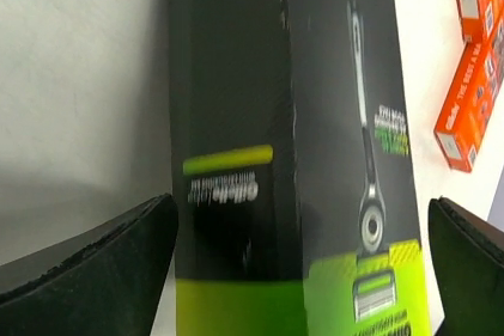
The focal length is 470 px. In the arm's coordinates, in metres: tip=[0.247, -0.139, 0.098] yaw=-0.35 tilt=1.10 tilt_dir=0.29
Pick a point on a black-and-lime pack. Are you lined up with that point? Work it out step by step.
Black-and-lime pack: pixel (302, 305)
Where the gripper would land if lowered straight down: (303, 204)
Offset right in the picture ≈ -0.019 m
Offset up in the picture ≈ -0.020 m
Picture right, in the arm's axes = (cos(yaw), sin(yaw)) = (cos(-0.35), sin(-0.35)) = (0.939, -0.343)
Picture up, in the arm's axes = (-sin(yaw), cos(yaw)) = (0.343, 0.939)
Move = offset right × picture right + offset up × picture up = -0.019 × (0.939, -0.343) + (-0.020) × (0.343, 0.939) = (-0.025, -0.012) m
Goal = tip + move = (0.247, -0.139) + (-0.025, -0.012) = (0.222, -0.151) m
Length of the move = √((-0.025)² + (-0.012)²) = 0.028 m
Lined up (within 0.02 m)? 0.028 ≥ 0.02, so no
